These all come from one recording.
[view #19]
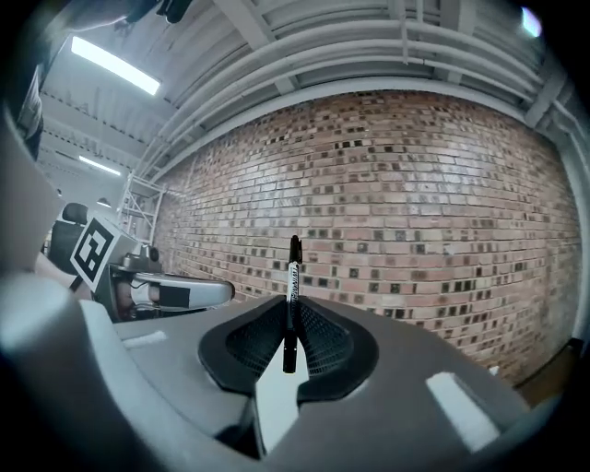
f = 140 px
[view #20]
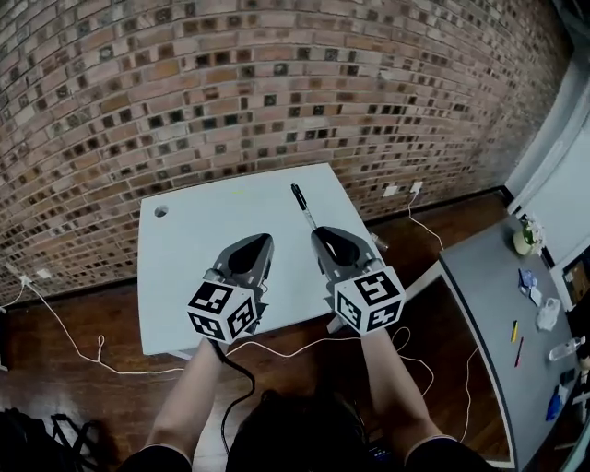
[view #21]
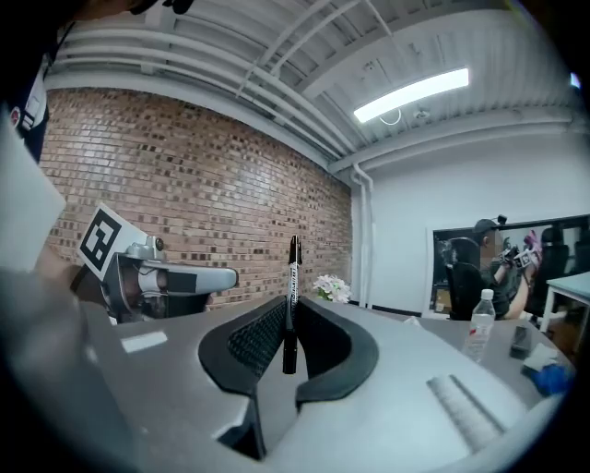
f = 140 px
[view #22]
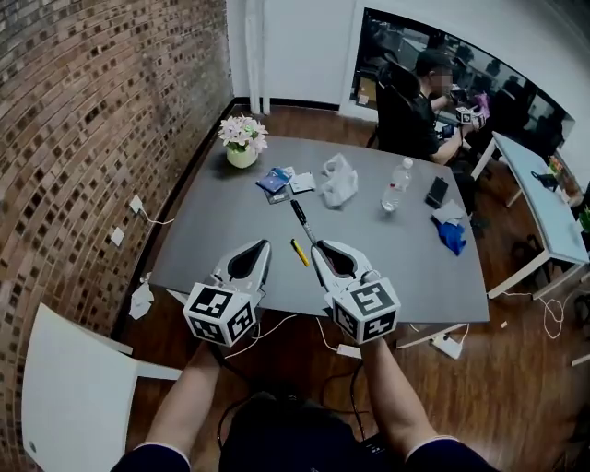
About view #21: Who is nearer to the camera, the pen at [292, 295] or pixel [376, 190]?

The pen at [292, 295].

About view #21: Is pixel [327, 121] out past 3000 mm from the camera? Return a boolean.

False

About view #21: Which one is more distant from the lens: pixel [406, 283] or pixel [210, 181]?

Pixel [406, 283].

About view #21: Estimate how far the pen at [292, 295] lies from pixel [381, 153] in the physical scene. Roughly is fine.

2270 mm.

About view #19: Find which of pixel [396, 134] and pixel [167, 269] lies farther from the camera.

Pixel [167, 269].

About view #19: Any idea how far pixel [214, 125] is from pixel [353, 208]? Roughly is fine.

2425 mm.

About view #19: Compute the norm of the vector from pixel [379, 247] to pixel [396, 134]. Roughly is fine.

684 mm.

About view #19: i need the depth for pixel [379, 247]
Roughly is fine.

582 mm.

